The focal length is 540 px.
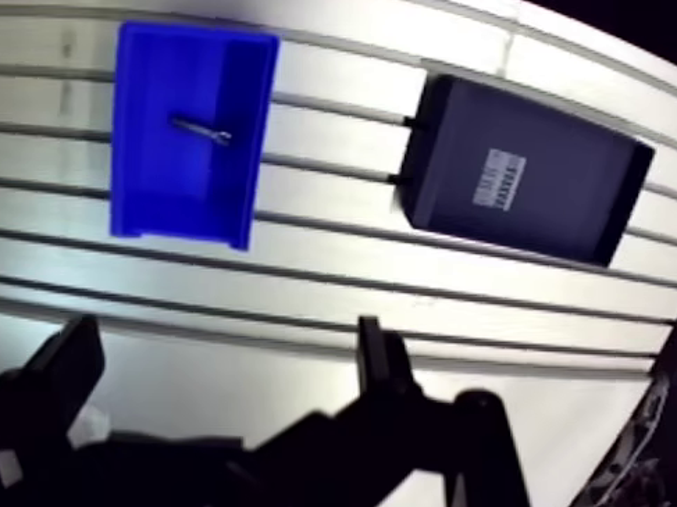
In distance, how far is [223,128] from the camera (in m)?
0.40

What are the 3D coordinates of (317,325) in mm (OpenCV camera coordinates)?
(-20, 68, 500)

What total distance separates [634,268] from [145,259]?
0.49 metres

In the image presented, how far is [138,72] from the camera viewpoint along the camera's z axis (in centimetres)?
34.3

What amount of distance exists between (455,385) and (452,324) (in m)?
0.07

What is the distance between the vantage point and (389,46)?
1.266 feet

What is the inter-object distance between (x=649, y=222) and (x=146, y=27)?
1.613 ft

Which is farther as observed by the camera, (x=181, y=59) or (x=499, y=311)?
(x=499, y=311)

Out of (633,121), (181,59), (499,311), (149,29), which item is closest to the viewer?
(149,29)

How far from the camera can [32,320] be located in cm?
44.1

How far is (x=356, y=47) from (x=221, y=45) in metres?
0.10

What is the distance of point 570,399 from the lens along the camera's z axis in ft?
1.86

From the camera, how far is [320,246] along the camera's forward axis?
1.502ft

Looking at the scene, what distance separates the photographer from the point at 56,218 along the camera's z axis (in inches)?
16.44

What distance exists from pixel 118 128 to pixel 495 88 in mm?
280

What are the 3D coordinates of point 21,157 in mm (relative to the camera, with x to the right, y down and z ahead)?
(-267, -83, 389)

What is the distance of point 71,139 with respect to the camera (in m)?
0.39

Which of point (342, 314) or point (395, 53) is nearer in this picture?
point (395, 53)

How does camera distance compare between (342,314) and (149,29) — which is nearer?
(149,29)

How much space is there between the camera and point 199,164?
411 mm

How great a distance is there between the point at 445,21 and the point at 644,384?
0.49 m

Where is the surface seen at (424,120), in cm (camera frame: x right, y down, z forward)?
(6.9, -10.7, 41.6)

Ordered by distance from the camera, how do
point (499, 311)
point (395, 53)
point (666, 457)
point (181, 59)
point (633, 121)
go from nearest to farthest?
point (181, 59) → point (395, 53) → point (633, 121) → point (499, 311) → point (666, 457)
